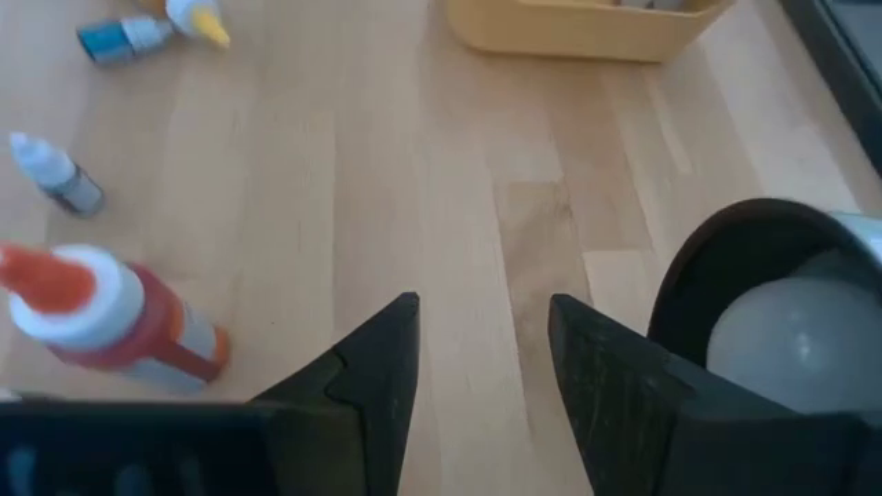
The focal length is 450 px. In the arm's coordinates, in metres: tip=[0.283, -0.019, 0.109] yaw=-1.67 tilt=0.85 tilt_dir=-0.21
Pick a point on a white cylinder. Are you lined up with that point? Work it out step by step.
White cylinder: at (786, 310)
Going straight down, the gripper lands at: (431, 400)
Offset right in the picture ≈ 0.098 m
Offset up in the picture ≈ 0.013 m
Picture right, in the arm's axes = (cos(yaw), sin(yaw)) = (cos(-1.67), sin(-1.67)) = (-0.099, -0.995)
Picture up, in the arm's axes = (-sin(yaw), cos(yaw)) = (0.995, -0.099)
Move = offset right · picture right + offset up · picture up = 0.098 · (-0.099, -0.995) + 0.013 · (0.995, -0.099) = (0.003, -0.099) m
Goal = tip + move = (0.283, -0.019) + (0.003, -0.099) = (0.286, -0.118) m
Distance to move = √(0.003² + (-0.099)²) = 0.099 m
Lined up (within 0.02 m)? 0.099 ≥ 0.02, so no
